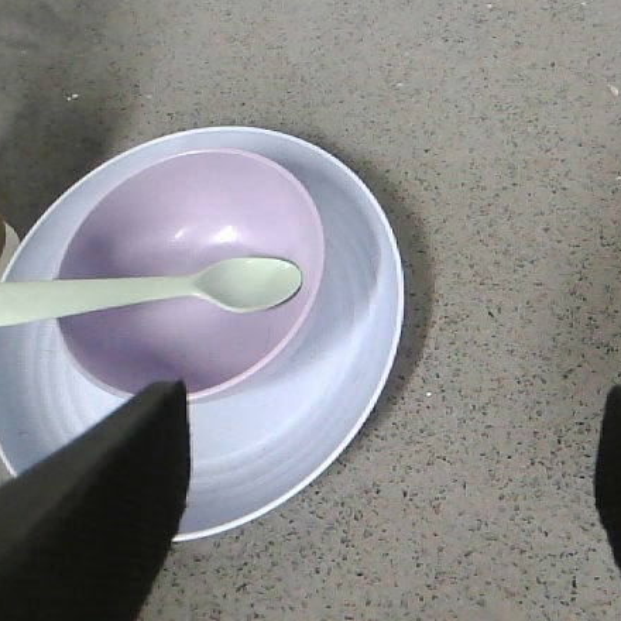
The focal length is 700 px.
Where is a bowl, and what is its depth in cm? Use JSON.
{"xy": [201, 208], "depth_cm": 40.2}
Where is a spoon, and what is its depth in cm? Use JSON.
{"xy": [254, 282], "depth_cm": 37.7}
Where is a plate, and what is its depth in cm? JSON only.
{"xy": [264, 438], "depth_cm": 34.6}
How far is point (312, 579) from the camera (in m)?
0.324
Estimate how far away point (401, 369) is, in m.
0.363
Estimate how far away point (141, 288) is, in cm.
34.5
